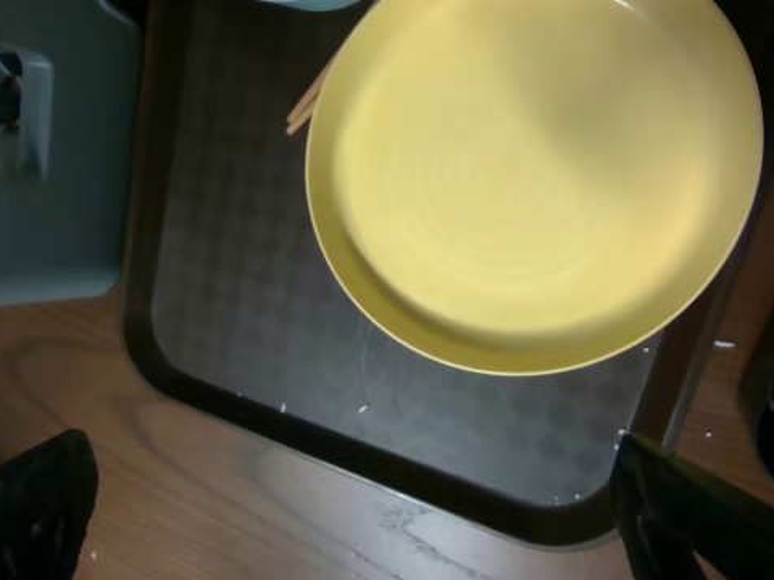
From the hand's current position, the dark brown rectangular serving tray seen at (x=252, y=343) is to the left.
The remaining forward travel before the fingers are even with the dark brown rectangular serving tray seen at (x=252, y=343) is 8 in.
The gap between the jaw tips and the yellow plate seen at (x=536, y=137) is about 8 in.
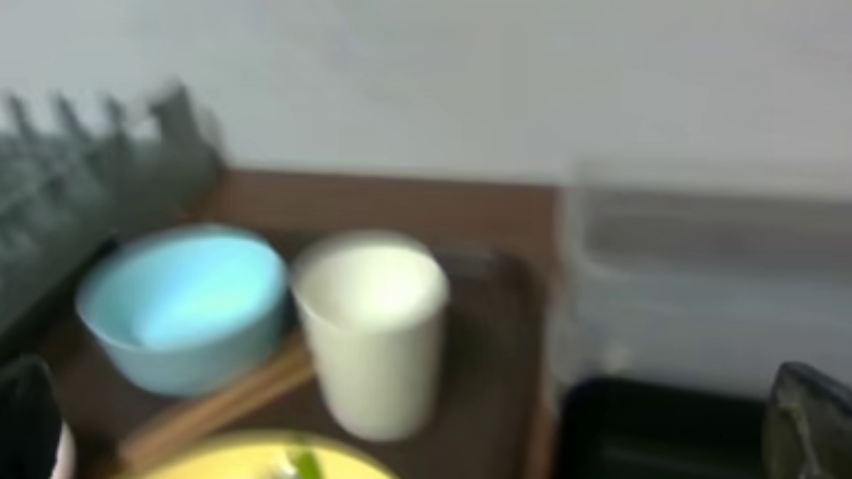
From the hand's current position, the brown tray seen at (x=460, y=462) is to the right.
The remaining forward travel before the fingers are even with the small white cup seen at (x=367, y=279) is 10 in.
